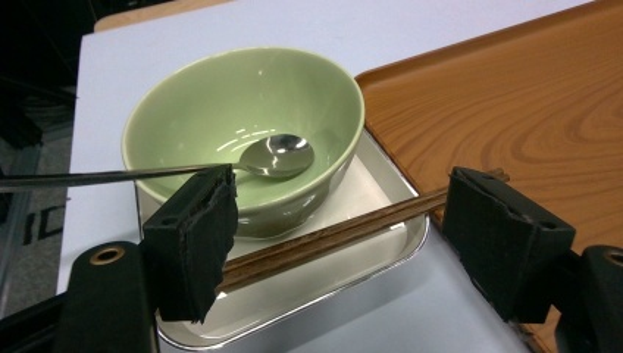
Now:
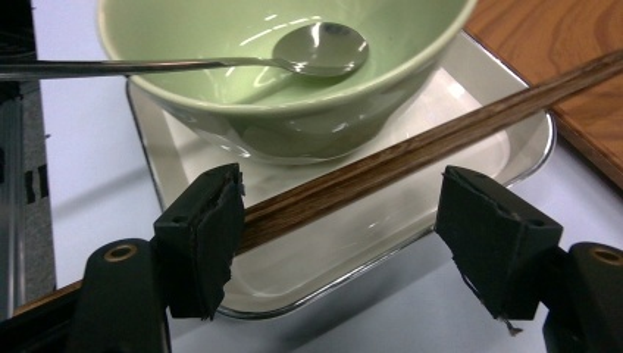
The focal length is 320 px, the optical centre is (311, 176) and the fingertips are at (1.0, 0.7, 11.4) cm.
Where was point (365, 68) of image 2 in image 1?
[308, 170]
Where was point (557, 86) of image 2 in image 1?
[432, 198]
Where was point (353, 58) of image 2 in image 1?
[300, 163]
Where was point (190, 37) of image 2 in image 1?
[182, 147]
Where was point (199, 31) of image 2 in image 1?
[188, 143]
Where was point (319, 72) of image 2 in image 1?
[274, 174]
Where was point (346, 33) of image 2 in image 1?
[297, 144]
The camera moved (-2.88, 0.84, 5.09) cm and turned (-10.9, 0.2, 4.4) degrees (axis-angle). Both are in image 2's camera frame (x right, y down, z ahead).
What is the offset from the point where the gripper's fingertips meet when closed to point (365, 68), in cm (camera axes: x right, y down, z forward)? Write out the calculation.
In image 1: (308, 170)
Lens distortion: small
Without the rotation = (308, 170) rotated by (10.9, -0.2, -4.4) degrees = (304, 108)
Shift in x = 304 - 365 = -61 px
Pixels from centre = 304 - 311 = -7 px
Depth = (focal length × move right - pixels from centre × move ahead) / shift = (320 × (-2.88) - (-7) × 5.09) / (-61) = (-921.6 - (-35.63)) / (-61) = -885.97 / (-61) = 14.5 cm
Right of the camera = (x - centre x) × depth / focal length = (365 - 311) × 14.5 / 320 = 2.4 cm
Down from the camera = (y - centre y) × depth / focal length = (68 - 176) × 14.5 / 320 = -4.9 cm
Offset = (right, down, depth) - fingertips = (2.4, -4.9, 14.5) - (1.0, 0.7, 11.4) = (1.4, -5.6, 3.1) cm
Between the fingers? no
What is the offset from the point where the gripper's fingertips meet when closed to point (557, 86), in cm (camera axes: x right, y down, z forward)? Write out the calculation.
In image 1: (432, 198)
Lens distortion: small
Without the rotation = (432, 198) rotated by (10.9, -0.2, -4.4) degrees = (431, 128)
Shift in x = 431 - 557 = -126 px
Pixels from centre = 431 - 311 = 120 px
Depth = (focal length × move right - pixels from centre × move ahead) / shift = (320 × (-2.88) - 120 × 5.09) / (-126) = (-921.6 - 610.8) / (-126) = -1532.4 / (-126) = 12.2 cm
Right of the camera = (x - centre x) × depth / focal length = (557 - 311) × 12.2 / 320 = 9.4 cm
Down from the camera = (y - centre y) × depth / focal length = (86 - 176) × 12.2 / 320 = -3.4 cm
Offset = (right, down, depth) - fingertips = (9.4, -3.4, 12.2) - (1.0, 0.7, 11.4) = (8.4, -4.1, 0.8) cm
Between the fingers? no
